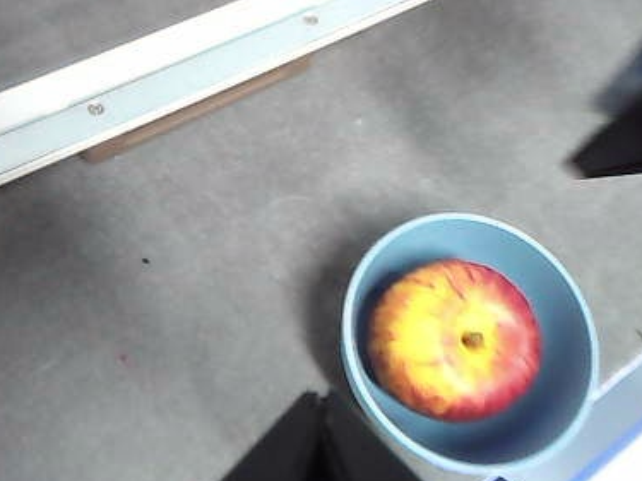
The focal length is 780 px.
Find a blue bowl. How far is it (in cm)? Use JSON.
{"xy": [536, 425], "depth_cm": 35.7}
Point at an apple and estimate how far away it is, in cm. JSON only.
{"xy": [452, 331], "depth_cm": 33.8}
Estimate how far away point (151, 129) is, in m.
0.41
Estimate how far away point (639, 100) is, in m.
0.29
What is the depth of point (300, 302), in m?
0.39
